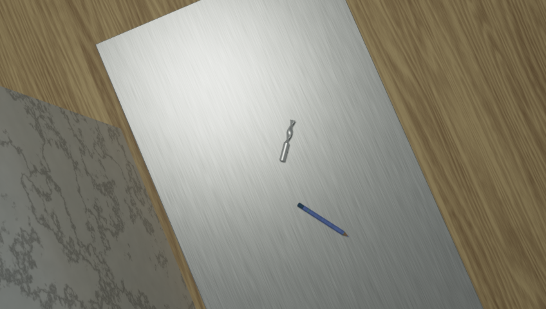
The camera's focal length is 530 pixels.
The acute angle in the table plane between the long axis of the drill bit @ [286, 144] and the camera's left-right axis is 75°.
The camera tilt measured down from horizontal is 87°.
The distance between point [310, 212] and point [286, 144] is 0.145 m.
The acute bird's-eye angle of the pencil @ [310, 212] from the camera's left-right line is 33°.
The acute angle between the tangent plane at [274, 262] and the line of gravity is 90°.
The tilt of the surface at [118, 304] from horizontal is 90°.
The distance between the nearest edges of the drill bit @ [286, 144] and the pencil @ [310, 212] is 0.087 m.
